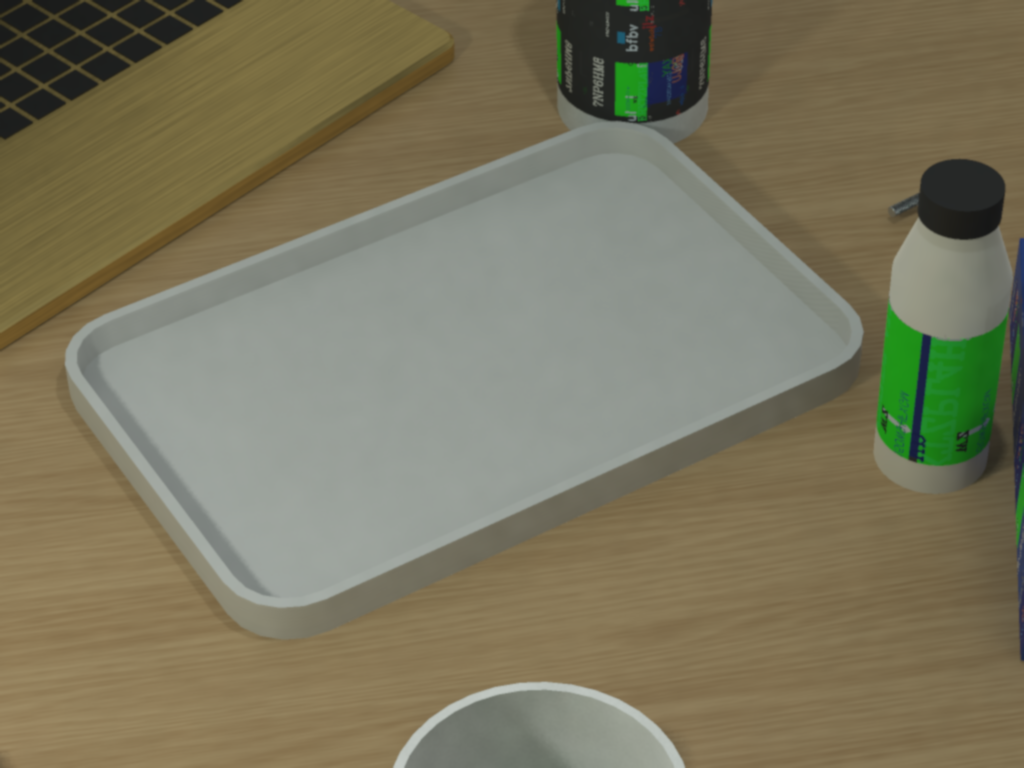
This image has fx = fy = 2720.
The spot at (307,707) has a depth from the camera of 96.8 cm.
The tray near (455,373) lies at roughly 109.1 cm from the camera.
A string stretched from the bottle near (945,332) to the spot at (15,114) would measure 44.8 cm.
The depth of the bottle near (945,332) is 98.6 cm.
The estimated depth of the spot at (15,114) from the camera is 120.6 cm.
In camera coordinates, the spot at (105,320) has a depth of 109.7 cm.
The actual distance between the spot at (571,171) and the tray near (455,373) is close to 13.8 cm.
